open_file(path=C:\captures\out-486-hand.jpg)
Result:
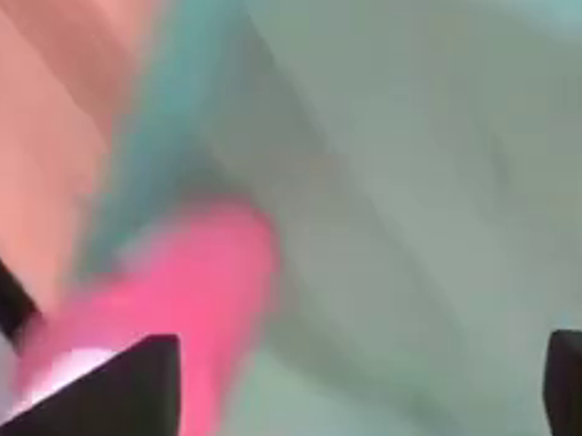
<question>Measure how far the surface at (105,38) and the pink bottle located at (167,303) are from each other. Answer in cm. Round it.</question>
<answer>14</answer>
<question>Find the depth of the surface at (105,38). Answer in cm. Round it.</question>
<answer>31</answer>
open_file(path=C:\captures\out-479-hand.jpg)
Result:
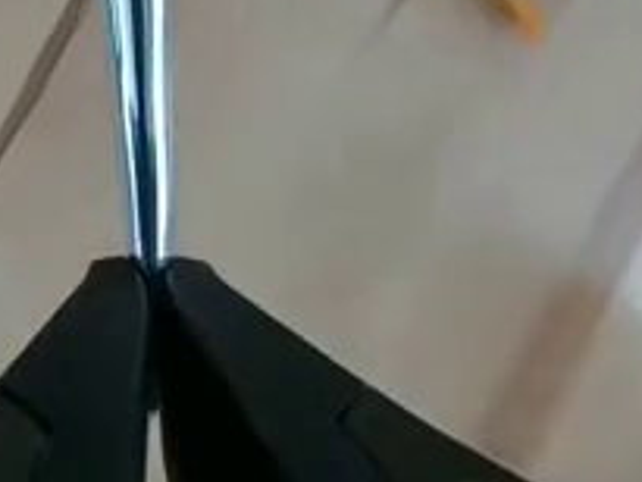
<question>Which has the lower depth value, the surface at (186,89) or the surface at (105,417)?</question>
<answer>surface at (105,417)</answer>
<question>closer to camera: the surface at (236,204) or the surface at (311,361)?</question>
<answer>surface at (311,361)</answer>
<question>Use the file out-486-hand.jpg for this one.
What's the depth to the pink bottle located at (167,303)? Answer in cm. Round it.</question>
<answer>21</answer>
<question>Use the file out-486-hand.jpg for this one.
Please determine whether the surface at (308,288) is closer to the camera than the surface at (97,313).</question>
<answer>no</answer>
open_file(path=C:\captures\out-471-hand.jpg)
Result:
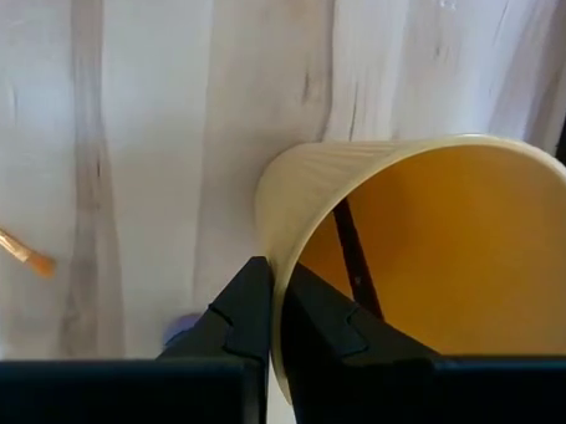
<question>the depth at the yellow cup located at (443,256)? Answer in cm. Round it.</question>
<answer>14</answer>
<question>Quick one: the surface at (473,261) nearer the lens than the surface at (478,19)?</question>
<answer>yes</answer>
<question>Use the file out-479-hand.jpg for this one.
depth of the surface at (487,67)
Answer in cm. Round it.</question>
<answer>21</answer>
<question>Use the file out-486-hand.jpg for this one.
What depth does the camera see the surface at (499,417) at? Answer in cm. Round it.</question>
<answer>32</answer>
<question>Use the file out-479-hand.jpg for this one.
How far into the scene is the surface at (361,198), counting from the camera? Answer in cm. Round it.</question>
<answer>21</answer>
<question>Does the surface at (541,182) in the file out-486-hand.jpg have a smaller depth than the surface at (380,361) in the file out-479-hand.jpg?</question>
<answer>no</answer>
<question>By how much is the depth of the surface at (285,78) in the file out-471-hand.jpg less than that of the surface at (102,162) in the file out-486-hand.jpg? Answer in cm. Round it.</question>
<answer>14</answer>
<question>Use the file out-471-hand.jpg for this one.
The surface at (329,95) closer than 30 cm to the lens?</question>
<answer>yes</answer>
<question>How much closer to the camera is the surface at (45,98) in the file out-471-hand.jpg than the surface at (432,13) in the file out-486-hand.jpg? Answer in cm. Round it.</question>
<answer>14</answer>
